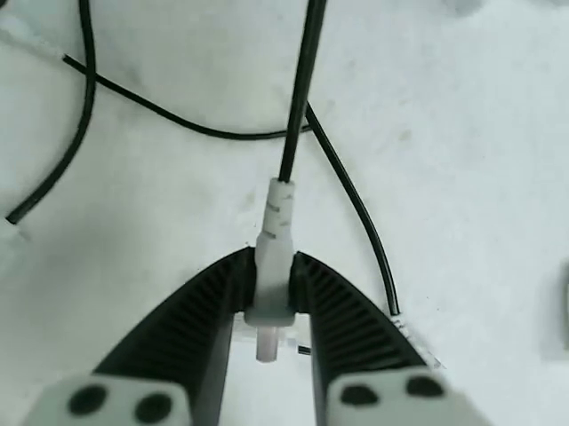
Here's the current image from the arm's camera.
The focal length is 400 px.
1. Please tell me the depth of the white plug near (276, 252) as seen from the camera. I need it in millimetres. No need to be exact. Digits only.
125
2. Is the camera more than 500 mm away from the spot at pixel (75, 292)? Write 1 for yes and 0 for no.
0
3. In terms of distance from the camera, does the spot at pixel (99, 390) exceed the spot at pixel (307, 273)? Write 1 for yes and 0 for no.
0
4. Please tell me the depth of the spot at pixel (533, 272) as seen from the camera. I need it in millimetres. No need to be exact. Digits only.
218
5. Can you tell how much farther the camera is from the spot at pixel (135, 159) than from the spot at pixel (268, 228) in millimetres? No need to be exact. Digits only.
75
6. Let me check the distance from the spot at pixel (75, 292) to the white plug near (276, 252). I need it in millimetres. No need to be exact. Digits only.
136
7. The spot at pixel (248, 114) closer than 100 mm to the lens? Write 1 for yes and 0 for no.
0
